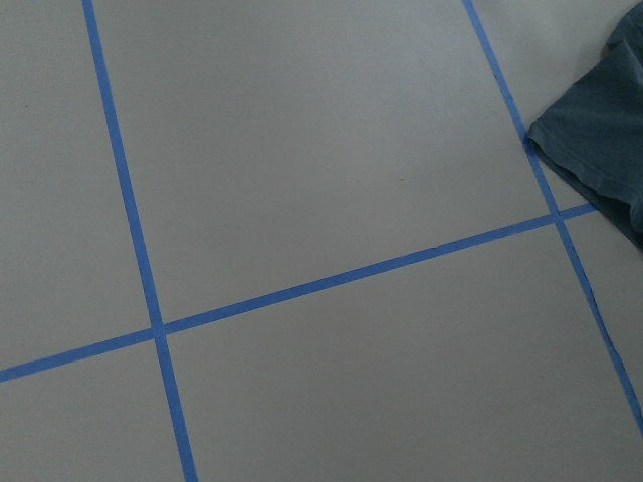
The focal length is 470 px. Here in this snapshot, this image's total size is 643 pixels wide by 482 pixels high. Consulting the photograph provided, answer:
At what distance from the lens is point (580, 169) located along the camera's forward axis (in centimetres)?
48.7

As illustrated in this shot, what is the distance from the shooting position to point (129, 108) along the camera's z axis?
455 mm

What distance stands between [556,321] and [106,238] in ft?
1.409

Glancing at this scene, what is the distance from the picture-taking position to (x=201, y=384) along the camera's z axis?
1.328 feet

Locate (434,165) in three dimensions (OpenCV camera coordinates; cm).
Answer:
(11.4, -8.0, 47.5)

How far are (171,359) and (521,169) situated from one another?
0.390m

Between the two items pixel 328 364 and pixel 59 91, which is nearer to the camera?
pixel 328 364

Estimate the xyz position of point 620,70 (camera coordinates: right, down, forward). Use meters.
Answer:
(0.325, -0.189, 0.507)

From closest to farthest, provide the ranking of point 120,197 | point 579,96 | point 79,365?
1. point 79,365
2. point 120,197
3. point 579,96

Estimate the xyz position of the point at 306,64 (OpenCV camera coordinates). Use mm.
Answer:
(-16, -187, 487)

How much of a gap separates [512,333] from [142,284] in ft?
1.136

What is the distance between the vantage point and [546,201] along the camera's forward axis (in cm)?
47.8

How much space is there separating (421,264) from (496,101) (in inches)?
7.92

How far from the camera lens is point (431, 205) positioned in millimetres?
465

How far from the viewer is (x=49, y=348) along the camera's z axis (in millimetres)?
399

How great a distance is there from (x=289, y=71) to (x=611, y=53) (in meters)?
0.352

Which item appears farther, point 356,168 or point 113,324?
point 356,168

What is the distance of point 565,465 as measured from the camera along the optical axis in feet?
1.379

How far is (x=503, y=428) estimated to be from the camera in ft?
1.386

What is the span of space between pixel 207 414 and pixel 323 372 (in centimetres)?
10.5

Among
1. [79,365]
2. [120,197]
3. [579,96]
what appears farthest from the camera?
[579,96]

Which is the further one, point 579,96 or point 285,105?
point 579,96

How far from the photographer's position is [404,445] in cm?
41.0
